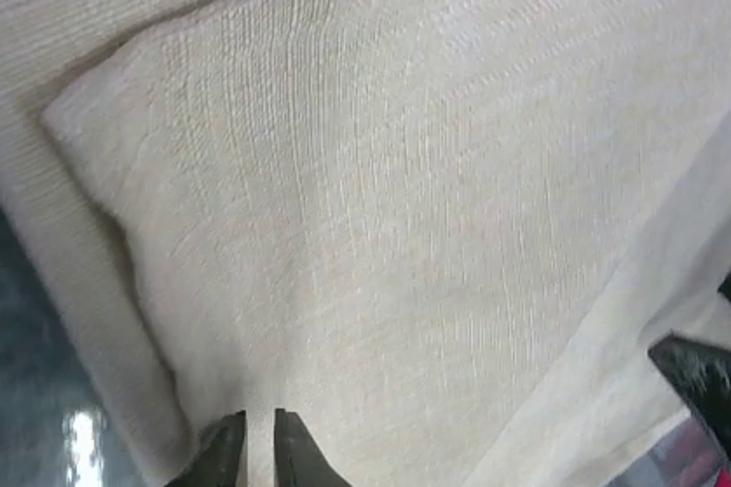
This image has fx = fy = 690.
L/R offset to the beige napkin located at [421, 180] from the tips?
Should be 3.5 cm to the right.
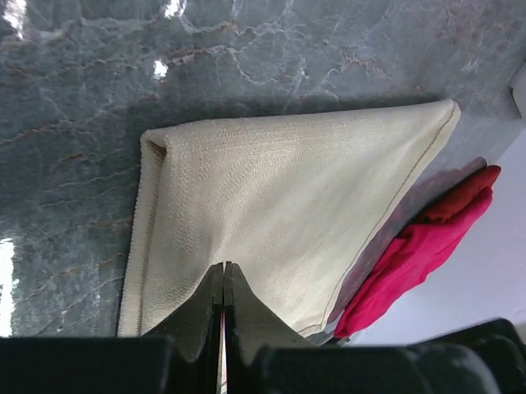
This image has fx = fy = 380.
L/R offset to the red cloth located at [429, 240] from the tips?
Should be 24.6 cm to the right.
